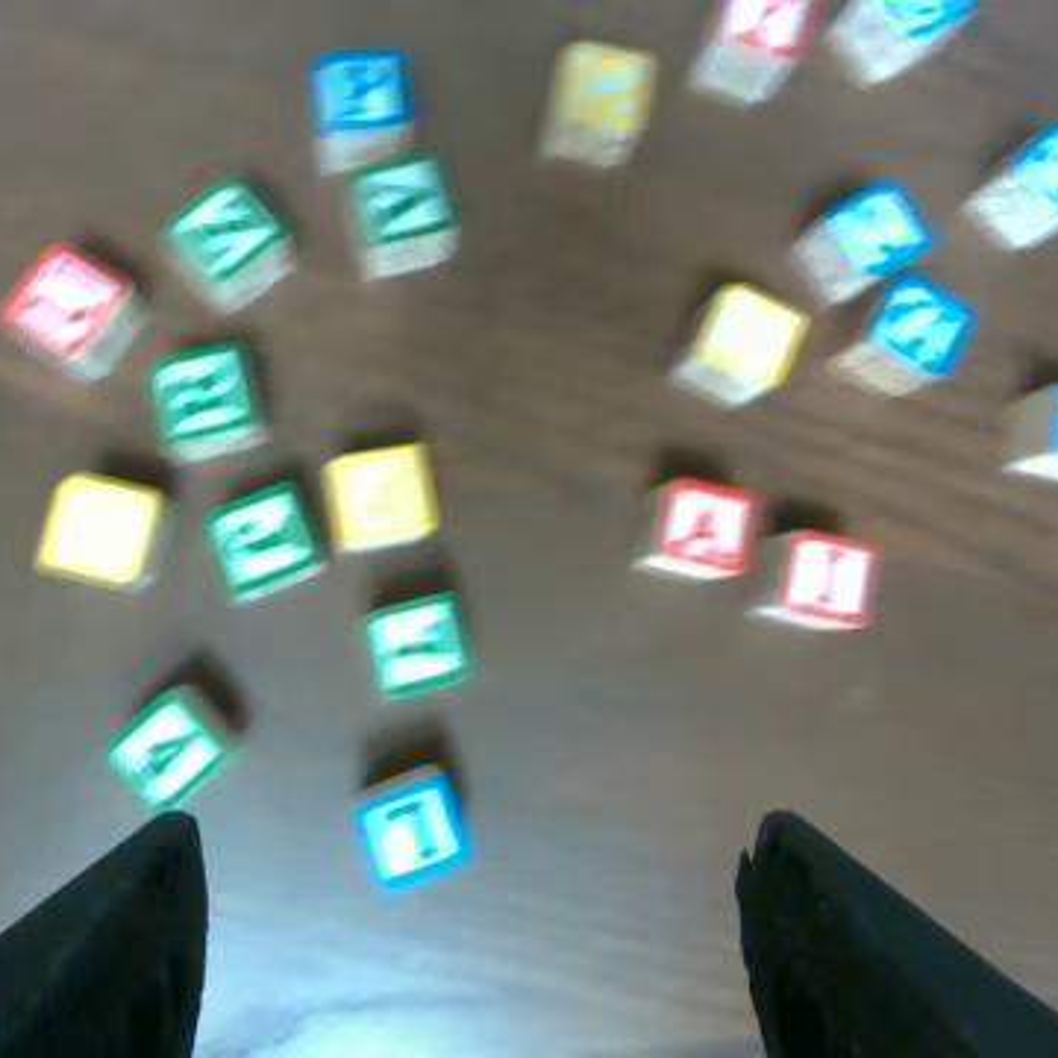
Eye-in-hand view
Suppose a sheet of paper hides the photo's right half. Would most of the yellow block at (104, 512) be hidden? No.
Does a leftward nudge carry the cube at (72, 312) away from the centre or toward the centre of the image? Away from the centre.
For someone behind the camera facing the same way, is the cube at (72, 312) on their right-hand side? No.
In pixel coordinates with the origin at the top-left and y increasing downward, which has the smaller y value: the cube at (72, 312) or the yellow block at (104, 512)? The cube.
